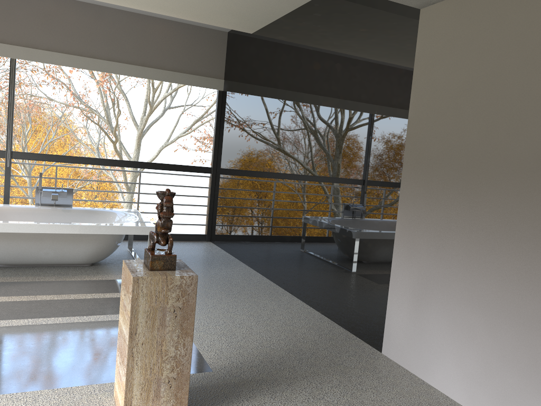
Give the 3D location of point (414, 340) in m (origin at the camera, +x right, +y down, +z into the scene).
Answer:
(0.91, 0.89, 2.94)

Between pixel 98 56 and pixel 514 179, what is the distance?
206 inches

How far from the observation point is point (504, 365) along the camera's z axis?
2359 mm

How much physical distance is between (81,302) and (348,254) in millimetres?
2144

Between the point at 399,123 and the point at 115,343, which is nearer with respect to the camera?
the point at 115,343

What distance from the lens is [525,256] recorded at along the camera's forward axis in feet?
7.49

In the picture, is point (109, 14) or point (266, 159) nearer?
point (266, 159)

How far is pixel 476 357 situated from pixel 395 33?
84.7 inches

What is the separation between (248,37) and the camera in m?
5.88

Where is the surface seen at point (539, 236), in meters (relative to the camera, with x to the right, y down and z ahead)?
(1.28, 0.18, 2.22)

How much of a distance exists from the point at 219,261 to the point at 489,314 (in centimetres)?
359

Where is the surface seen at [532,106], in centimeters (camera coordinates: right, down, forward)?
(128, -45, 229)

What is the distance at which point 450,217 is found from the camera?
8.95 feet

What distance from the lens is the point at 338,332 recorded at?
11.6ft

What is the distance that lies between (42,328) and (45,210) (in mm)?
2429

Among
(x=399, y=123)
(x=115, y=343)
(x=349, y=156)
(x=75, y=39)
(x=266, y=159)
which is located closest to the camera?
(x=115, y=343)

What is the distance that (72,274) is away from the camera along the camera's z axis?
4.49 metres

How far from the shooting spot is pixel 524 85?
2335 millimetres

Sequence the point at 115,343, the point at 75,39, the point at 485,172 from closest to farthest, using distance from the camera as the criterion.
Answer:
the point at 485,172, the point at 115,343, the point at 75,39

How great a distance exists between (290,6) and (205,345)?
3.32 m

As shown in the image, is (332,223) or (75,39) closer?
(332,223)

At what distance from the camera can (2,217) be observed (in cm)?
502

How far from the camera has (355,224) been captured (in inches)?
141
